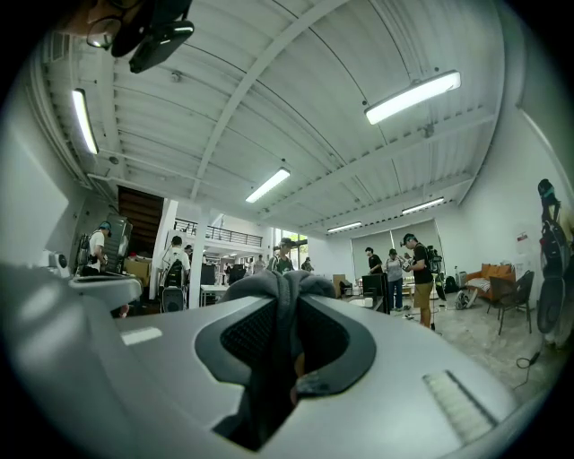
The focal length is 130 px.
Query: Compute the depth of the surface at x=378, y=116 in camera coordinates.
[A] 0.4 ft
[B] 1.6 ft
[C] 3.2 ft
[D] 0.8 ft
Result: [C] 3.2 ft
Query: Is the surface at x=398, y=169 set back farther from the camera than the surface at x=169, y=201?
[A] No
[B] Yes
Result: [A] No
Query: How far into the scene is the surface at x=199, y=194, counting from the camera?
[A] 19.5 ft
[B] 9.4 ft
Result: [B] 9.4 ft
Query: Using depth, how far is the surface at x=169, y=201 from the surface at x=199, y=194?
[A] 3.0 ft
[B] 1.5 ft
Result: [A] 3.0 ft
